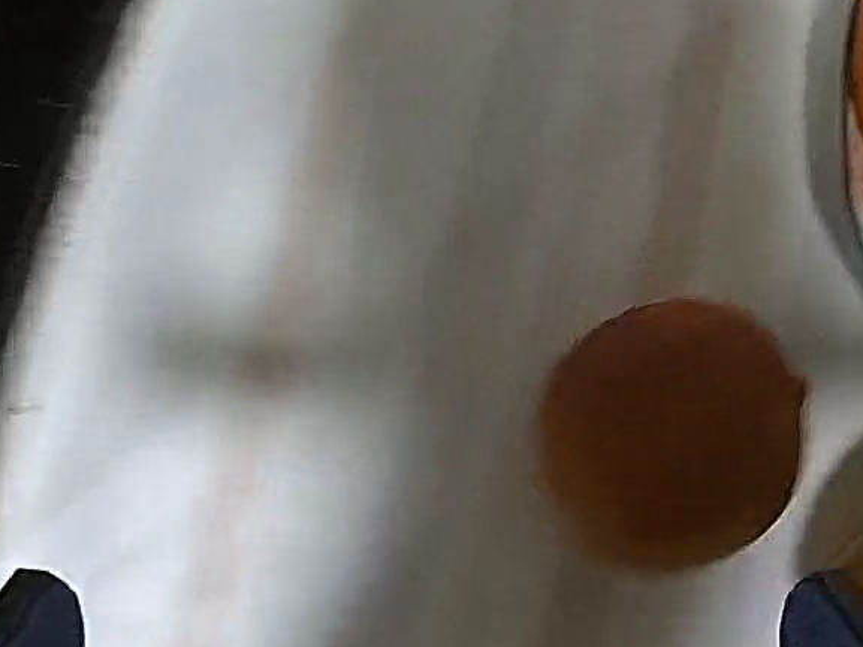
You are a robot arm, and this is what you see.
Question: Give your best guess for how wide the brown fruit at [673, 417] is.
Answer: About 2.0 inches.

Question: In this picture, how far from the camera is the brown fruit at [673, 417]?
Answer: About 6.3 inches.

